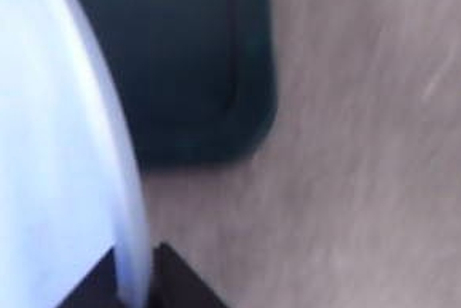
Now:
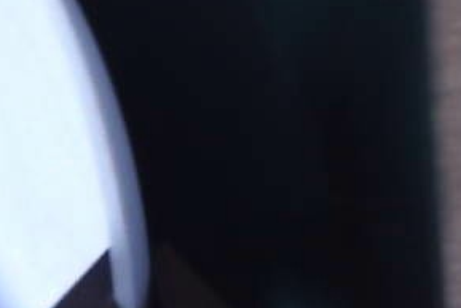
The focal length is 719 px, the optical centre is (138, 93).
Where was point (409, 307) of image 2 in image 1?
out of view
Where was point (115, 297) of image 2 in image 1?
on the gripper
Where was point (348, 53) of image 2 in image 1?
out of view
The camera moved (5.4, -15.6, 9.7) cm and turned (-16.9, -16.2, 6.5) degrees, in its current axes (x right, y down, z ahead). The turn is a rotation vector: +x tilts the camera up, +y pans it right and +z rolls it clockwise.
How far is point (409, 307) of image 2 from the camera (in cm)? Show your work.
Match in image 1: out of view, so can't triangulate
Estimated depth ≈ 11.3 cm
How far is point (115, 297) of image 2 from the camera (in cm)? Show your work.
Match in image 1: it moves with the camera, so can't triangulate
Estimated depth ≈ 10.2 cm
